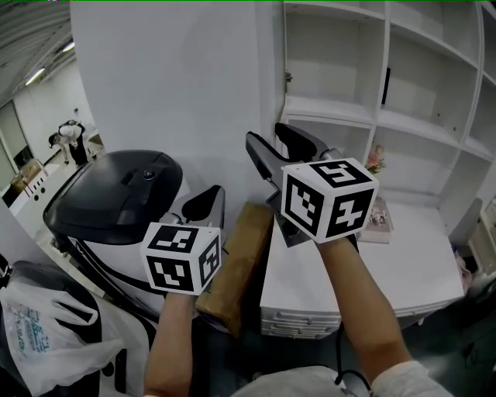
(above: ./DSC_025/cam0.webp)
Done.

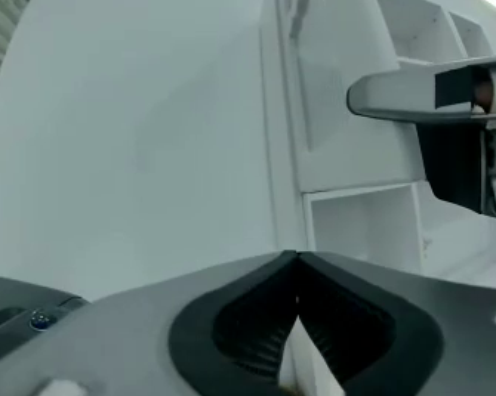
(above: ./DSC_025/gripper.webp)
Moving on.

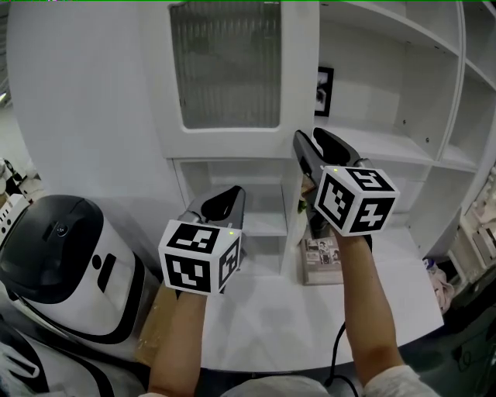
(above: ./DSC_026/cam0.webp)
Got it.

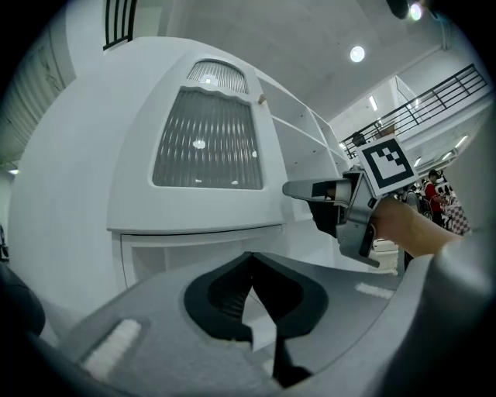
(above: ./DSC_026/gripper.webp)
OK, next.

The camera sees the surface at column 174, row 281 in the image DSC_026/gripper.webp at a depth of 0.272 m.
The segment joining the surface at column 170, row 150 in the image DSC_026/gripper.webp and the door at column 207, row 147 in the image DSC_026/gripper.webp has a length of 0.058 m.
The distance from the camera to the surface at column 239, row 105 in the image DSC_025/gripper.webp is 0.632 m.
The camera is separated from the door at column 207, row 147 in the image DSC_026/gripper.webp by 0.182 m.
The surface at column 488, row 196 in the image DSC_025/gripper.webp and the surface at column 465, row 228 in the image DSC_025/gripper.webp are 0.942 m apart.
